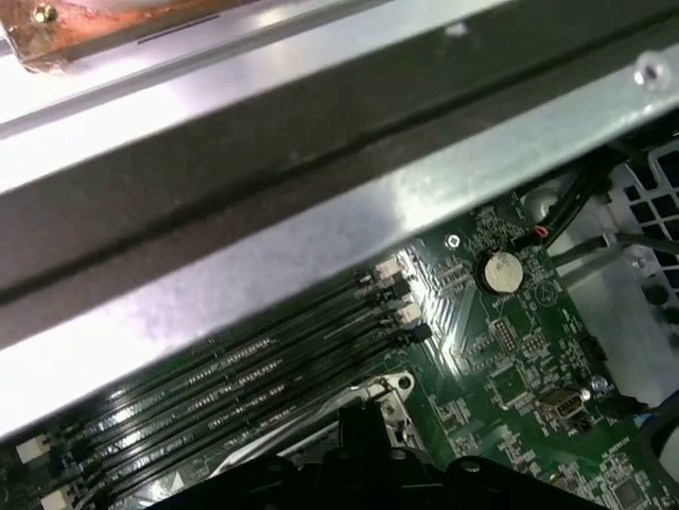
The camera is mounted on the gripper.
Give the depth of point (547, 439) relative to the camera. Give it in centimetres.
19.7 cm.

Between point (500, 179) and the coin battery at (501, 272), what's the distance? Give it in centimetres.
16.7 cm.

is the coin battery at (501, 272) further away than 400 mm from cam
No.

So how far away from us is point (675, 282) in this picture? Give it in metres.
0.225 m.

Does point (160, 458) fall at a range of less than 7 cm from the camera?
No.

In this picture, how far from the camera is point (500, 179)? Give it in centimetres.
4.4 cm.

